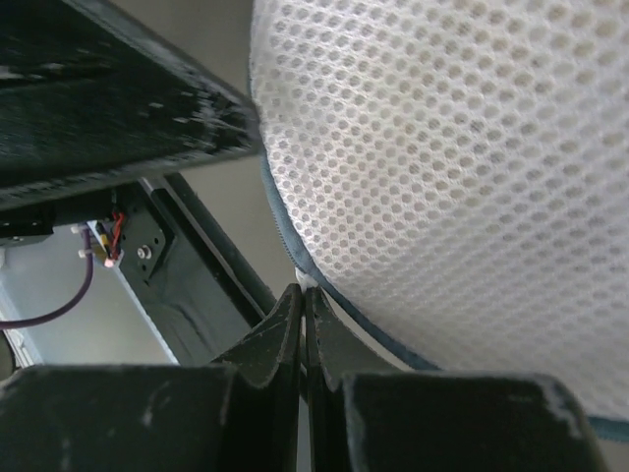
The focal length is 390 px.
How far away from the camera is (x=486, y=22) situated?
0.345ft

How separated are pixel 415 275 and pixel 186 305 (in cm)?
27.4

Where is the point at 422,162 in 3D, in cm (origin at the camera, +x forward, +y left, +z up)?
(12.2, -3.4, 2.4)

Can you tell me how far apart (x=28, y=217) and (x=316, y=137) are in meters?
0.286

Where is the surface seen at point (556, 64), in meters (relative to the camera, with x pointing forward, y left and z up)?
(0.105, -0.067, 0.048)

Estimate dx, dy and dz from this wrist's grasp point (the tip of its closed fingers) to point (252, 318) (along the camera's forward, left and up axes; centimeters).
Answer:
(16.5, 4.7, -4.4)

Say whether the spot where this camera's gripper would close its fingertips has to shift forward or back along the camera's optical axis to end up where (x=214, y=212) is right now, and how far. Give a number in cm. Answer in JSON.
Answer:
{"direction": "forward", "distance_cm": 16.3}

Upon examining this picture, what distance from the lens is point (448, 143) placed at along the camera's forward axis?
0.389 feet

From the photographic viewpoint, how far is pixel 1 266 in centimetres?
67.7

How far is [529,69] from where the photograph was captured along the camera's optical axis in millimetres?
107

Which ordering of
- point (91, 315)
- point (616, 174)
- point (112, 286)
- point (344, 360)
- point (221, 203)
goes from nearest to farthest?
point (344, 360) < point (616, 174) < point (221, 203) < point (112, 286) < point (91, 315)

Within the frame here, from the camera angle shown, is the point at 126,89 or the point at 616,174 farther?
the point at 616,174

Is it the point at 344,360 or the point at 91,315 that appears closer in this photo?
the point at 344,360

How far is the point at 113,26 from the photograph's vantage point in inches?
3.21

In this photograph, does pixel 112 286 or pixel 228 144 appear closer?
pixel 228 144

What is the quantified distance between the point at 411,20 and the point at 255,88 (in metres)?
0.052

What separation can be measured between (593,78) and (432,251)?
6.6cm

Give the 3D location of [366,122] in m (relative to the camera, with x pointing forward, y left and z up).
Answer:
(0.121, -0.016, 0.037)

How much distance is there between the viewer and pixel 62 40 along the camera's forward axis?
80 millimetres

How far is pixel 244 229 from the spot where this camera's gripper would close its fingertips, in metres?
0.158

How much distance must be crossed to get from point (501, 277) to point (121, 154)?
12.0 centimetres

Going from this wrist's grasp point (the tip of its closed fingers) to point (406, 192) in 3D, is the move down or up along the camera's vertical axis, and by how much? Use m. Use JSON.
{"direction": "up", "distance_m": 0.035}

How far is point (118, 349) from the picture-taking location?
0.463 metres

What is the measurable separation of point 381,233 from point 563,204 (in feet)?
0.182

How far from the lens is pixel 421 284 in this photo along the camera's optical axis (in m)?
0.136

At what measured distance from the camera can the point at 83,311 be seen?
1.646 ft

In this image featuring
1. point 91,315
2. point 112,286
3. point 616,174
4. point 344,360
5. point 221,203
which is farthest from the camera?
point 91,315
